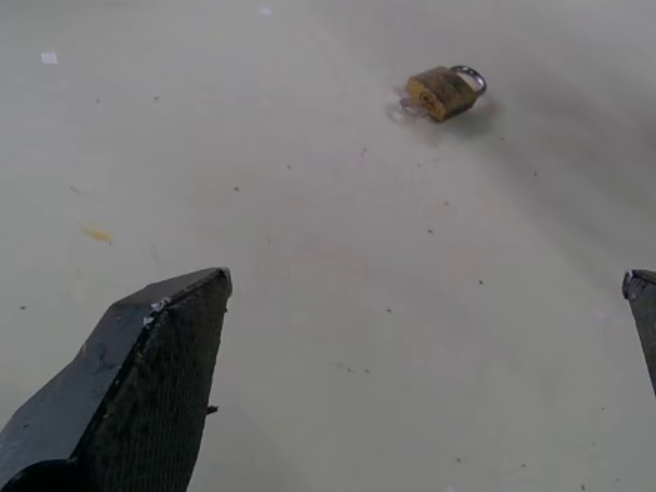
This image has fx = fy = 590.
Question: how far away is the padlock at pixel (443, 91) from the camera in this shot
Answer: ~9.5 in

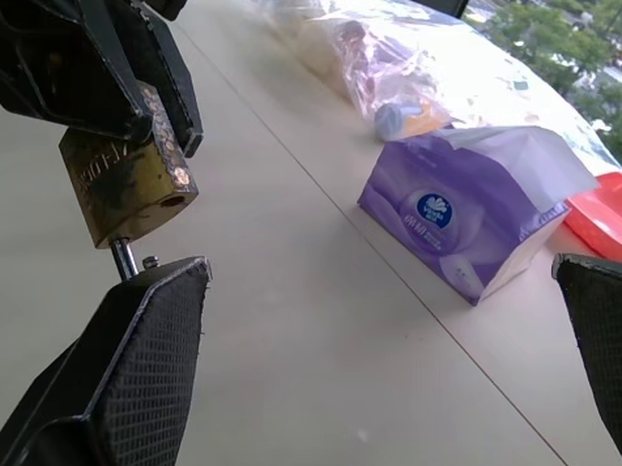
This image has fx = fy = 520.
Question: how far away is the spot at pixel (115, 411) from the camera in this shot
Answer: ~2.4 in

